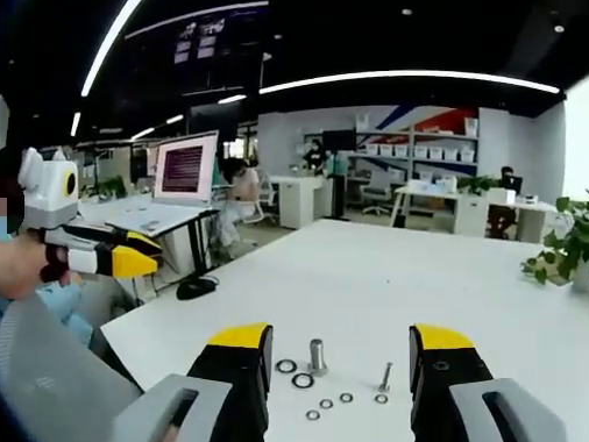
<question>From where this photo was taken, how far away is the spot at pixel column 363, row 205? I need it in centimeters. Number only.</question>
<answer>481.9</answer>
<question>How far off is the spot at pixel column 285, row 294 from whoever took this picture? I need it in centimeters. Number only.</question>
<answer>59.9</answer>
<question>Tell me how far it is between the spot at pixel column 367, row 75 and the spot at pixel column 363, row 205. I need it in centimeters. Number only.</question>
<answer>255.2</answer>
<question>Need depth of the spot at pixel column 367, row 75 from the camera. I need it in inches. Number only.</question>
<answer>128.4</answer>
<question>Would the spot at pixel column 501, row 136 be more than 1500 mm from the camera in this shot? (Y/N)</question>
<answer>Y</answer>
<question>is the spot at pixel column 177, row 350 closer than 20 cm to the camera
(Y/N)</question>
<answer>N</answer>
